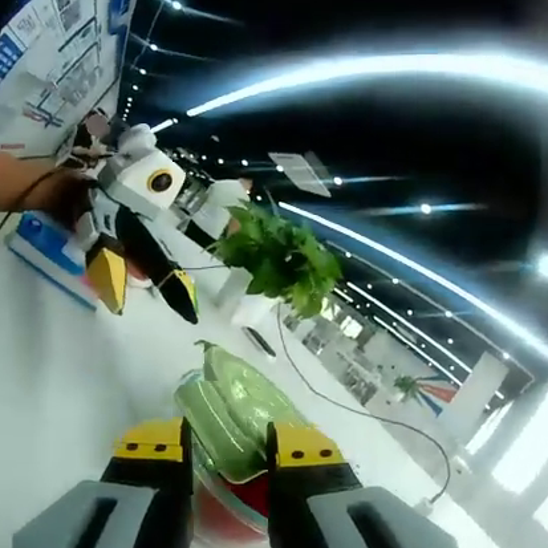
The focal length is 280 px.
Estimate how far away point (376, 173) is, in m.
3.273
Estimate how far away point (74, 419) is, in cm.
15.2
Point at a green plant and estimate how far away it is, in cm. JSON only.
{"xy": [292, 268], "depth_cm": 63.8}
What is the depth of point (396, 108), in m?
2.122
